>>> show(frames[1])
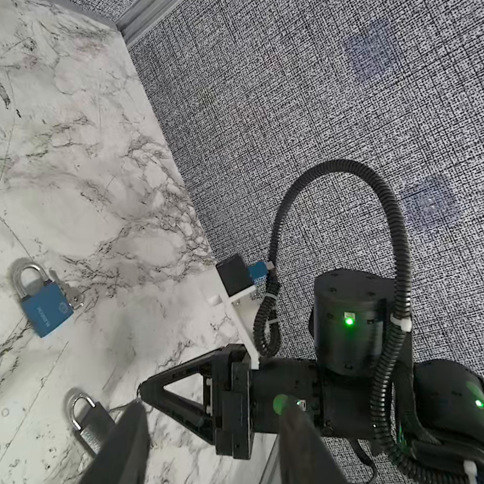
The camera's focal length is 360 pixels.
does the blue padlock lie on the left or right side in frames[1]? left
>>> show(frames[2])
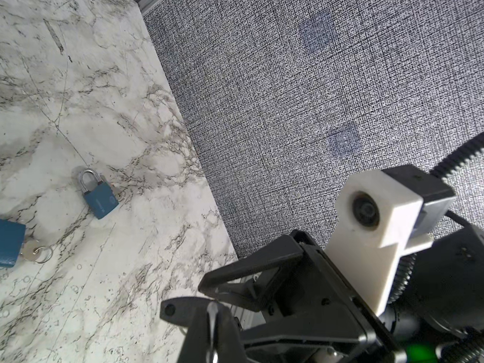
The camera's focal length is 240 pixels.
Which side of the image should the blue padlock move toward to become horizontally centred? right
